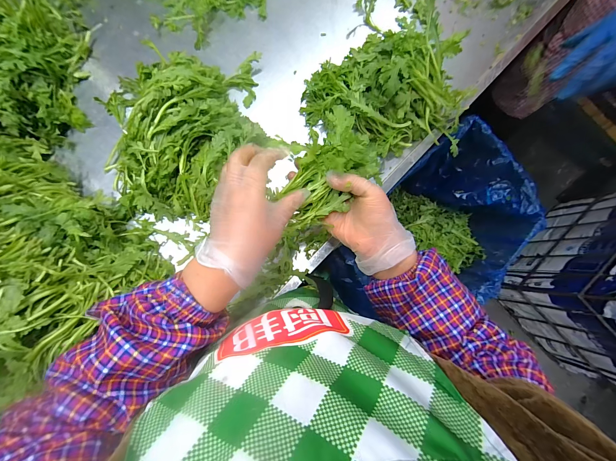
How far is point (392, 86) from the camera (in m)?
0.407
